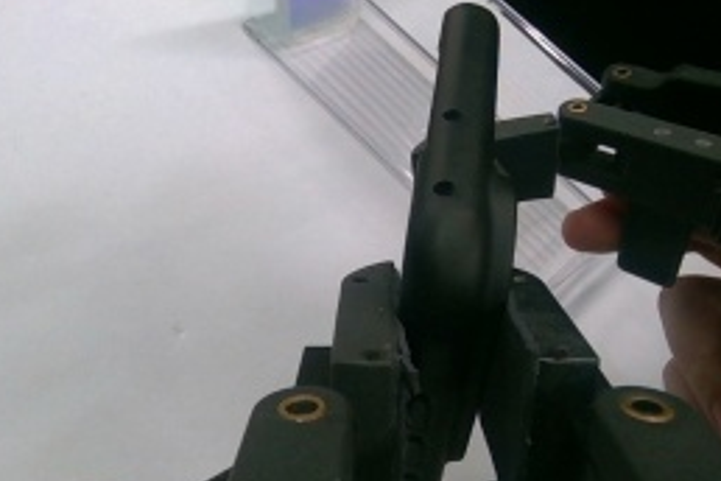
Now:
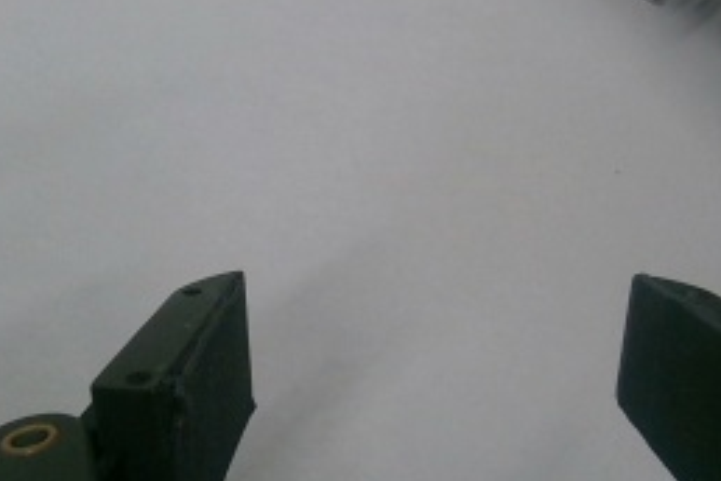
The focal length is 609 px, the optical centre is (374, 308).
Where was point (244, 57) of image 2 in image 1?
[87, 434]
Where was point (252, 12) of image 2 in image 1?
[107, 381]
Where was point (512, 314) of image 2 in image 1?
out of view
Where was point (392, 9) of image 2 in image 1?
[251, 355]
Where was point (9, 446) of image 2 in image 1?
on the gripper
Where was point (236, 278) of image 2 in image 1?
on the gripper
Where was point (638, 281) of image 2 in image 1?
on the gripper
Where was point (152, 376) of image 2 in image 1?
on the gripper
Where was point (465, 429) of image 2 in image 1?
out of view
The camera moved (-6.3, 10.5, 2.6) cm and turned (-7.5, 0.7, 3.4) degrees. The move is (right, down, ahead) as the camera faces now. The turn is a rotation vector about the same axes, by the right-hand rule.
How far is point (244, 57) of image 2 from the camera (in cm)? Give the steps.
Match in image 1: (87, 434)
Lens distortion: small
With the camera's turn undone = (87, 434) rotated by (7.5, -0.7, -3.4) degrees = (89, 370)
Shift in y = 370 − 57 = 313 px
Pixels from centre = 370 − 308 = 62 px
Depth = (focal length × move down − pixels from centre × move ahead) ÷ shift = (609 × 10.5 − 62 × 2.6) ÷ 313 = (6394.5 − 161.2) ÷ 313 = 6233.3 ÷ 313 = 19.9 cm
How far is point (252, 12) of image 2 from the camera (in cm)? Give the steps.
Match in image 1: (107, 381)
Lens distortion: small
With the camera's turn undone = (107, 381) rotated by (7.5, -0.7, -3.4) degrees = (103, 317)
Shift in y = 317 − 12 = 305 px
Pixels from centre = 317 − 308 = 9 px
Depth = (focal length × move down − pixels from centre × move ahead) ÷ shift = (609 × 10.5 − 9 × 2.6) ÷ 305 = (6394.5 − 23.4) ÷ 305 = 6371.1 ÷ 305 = 20.9 cm
